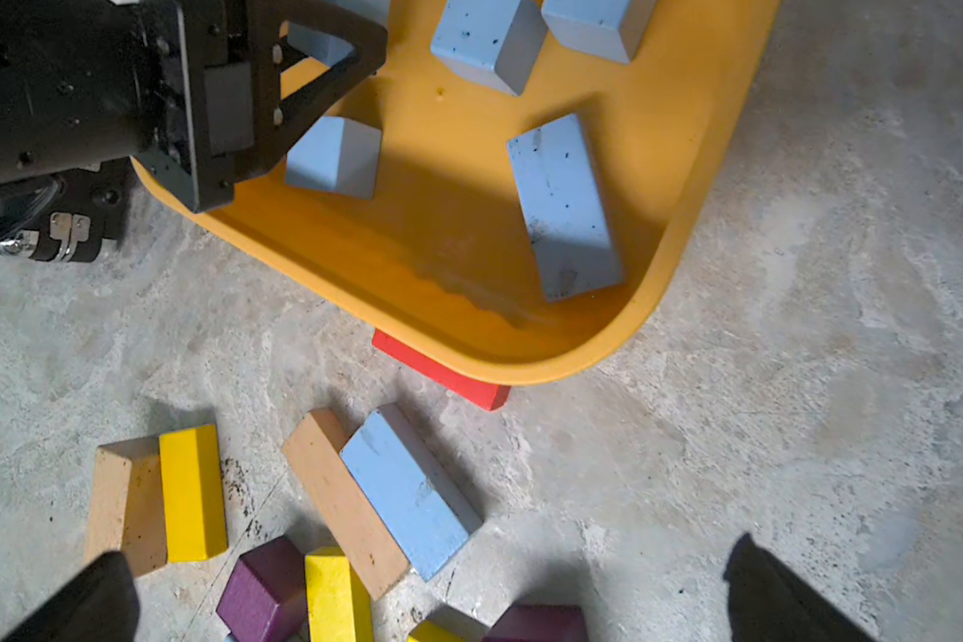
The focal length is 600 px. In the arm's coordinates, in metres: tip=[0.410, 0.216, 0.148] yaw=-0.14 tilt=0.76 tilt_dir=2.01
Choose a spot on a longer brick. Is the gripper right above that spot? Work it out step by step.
Longer brick: at (565, 206)
Going straight down, the gripper lands at: (603, 449)
Gap right in the image ~ -0.006 m
Gap up in the image ~ 0.081 m
Image right, in the arm's axes = (cos(yaw), sin(yaw)) = (cos(-0.14), sin(-0.14)) = (0.990, -0.140)
Image up, in the arm's axes = (-sin(yaw), cos(yaw)) = (0.140, 0.990)
Move = gap right * image right + gap up * image up = -0.006 * (0.990, -0.140) + 0.081 * (0.140, 0.990) = (0.005, 0.081) m
Target = tip + move = (0.410, 0.216) + (0.005, 0.081) = (0.415, 0.297) m
Length of the move = sqrt(0.005**2 + 0.081**2) = 0.081 m
Lined up (within 0.02 m)? 0.081 >= 0.02, so no
